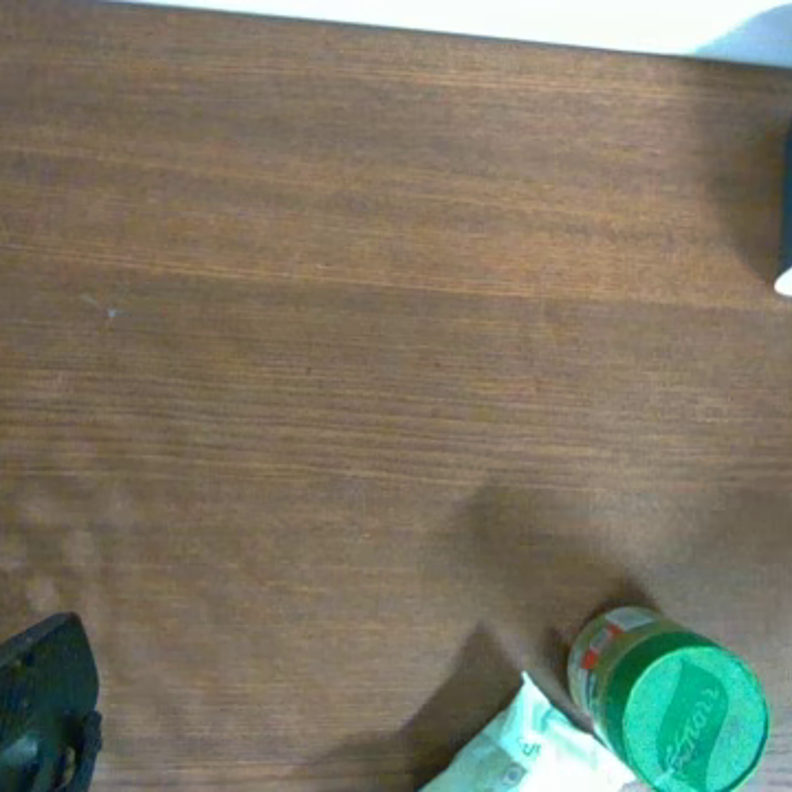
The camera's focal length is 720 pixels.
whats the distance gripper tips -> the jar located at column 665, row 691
Around 248 mm

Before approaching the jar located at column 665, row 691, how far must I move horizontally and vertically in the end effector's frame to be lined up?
Right 94 mm, then down 175 mm

